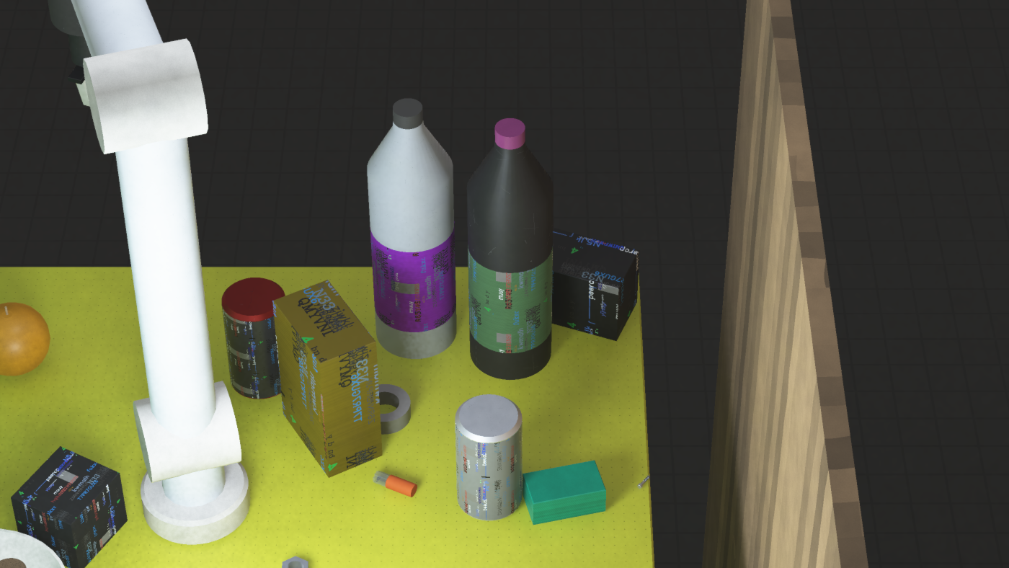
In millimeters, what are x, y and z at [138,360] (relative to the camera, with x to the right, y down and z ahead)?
(-394, 83, 2616)

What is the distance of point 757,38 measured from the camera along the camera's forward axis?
2372 mm

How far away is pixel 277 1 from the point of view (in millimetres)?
4357

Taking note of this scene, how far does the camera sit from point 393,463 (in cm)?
250.4

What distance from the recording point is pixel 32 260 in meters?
3.85

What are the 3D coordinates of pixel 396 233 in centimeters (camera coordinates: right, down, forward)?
(-11.1, -5.1, 249.7)

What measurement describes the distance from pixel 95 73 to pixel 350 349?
473 millimetres

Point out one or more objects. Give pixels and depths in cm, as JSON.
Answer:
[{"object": "box", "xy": [71, 507], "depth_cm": 236.6}]

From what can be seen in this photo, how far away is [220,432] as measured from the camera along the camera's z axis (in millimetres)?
2355

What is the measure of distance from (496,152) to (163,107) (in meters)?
0.47

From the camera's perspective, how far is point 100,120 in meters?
2.03

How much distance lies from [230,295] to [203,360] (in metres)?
0.23

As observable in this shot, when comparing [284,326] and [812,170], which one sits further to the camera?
[284,326]

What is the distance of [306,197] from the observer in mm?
3964

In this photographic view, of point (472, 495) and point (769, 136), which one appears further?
point (472, 495)

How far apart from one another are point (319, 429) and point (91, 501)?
0.791 ft

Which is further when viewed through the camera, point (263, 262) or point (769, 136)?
point (263, 262)

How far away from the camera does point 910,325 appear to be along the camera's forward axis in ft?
12.26
